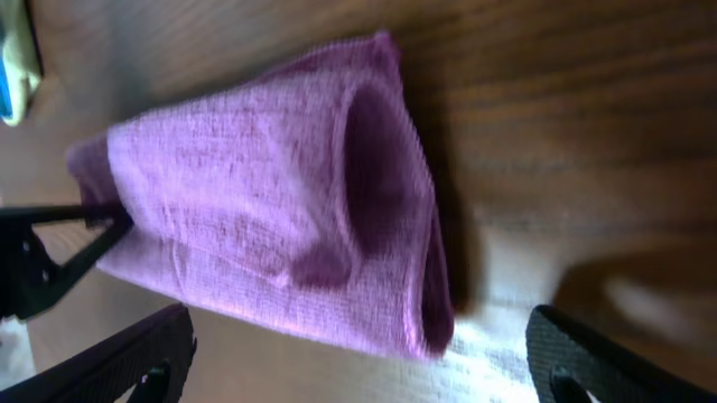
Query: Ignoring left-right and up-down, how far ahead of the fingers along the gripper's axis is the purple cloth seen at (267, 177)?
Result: Estimated 4.9 centimeters.
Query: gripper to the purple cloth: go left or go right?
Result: The answer is left.
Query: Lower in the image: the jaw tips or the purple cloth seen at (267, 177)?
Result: In the image, the jaw tips appear lower than the purple cloth seen at (267, 177).
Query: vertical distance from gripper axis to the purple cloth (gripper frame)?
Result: Target offset 2.5 centimeters up.
